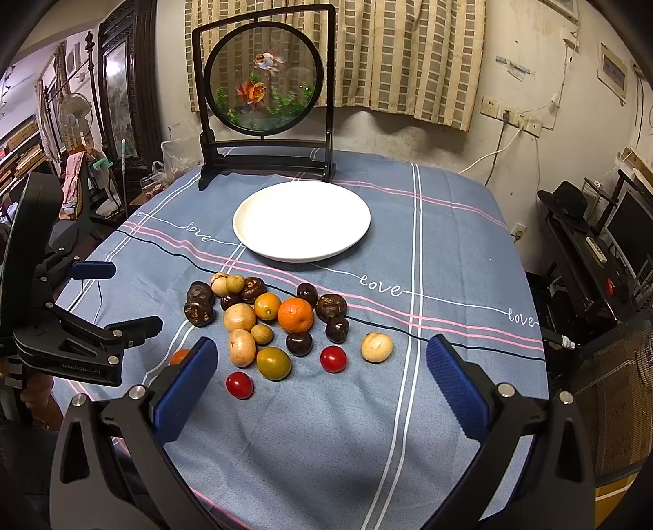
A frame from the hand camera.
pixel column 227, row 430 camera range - 8.7 inches
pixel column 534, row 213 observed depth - 39.7 inches
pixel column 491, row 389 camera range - 2.6 inches
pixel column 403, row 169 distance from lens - 25.3 inches
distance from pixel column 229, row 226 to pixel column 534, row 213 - 58.3 inches
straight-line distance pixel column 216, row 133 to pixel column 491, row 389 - 64.4 inches
